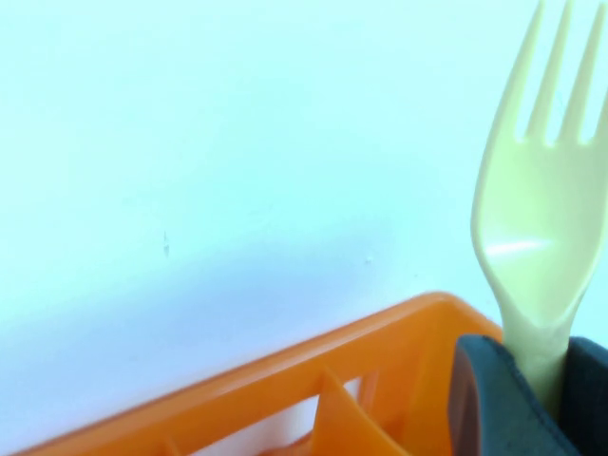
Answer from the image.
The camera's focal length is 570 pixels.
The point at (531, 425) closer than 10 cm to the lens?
yes
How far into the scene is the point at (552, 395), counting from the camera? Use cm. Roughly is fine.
Somewhere near 11 cm.
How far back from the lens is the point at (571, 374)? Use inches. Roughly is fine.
Looks like 4 in.
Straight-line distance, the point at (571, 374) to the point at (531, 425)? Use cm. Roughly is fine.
Looks like 3 cm.
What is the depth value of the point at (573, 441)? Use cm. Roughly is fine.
Approximately 10 cm.
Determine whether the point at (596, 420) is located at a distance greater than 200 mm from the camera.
no
